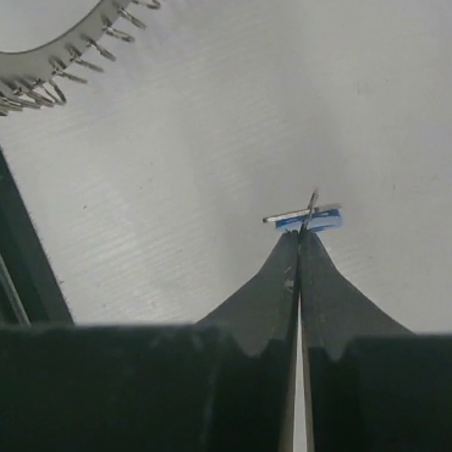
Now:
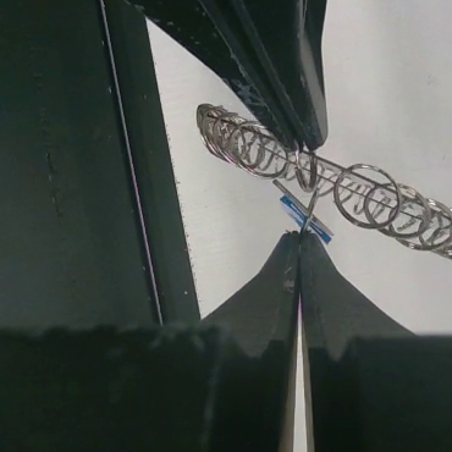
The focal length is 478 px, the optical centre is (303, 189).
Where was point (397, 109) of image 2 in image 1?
[323, 134]
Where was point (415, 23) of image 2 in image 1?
[328, 18]
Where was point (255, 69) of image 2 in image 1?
moved
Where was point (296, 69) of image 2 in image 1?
moved
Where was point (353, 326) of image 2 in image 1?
on the gripper
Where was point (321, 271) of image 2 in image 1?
on the gripper
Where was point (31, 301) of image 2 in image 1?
out of view
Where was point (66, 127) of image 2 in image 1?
out of view
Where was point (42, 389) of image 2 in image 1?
on the gripper
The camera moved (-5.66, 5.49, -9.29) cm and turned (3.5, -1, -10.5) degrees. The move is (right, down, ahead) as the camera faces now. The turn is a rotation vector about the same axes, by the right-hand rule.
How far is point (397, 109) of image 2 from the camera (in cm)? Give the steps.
In image 1: (323, 134)
Lens distortion: small
Corrected for the turn = (323, 134) rotated by (-3.5, 1, 10.5) degrees = (338, 169)
Disparity in y = 169 - 109 = 60 px
Pixels from centre = 169 - 189 = -20 px
Depth = (focal length · move down - pixels from centre · move ahead) / disparity = (478 · 5.49 - (-20) · (-9.29)) / 60 = (2624.22 - 185.8) / 60 = 2438.42 / 60 = 40.6 cm
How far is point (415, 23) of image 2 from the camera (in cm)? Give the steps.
In image 1: (328, 18)
Lens distortion: small
Corrected for the turn = (328, 18) rotated by (-3.5, 1, 10.5) degrees = (363, 58)
Disparity in x = 363 - 415 = -52 px
Pixels from centre = 363 - 303 = 60 px
Depth = (focal length · move right - pixels from centre · move ahead) / disparity = (478 · (-5.66) - 60 · (-9.29)) / (-52) = (-2705.48 - (-557.4)) / (-52) = -2148.08 / (-52) = 41.3 cm
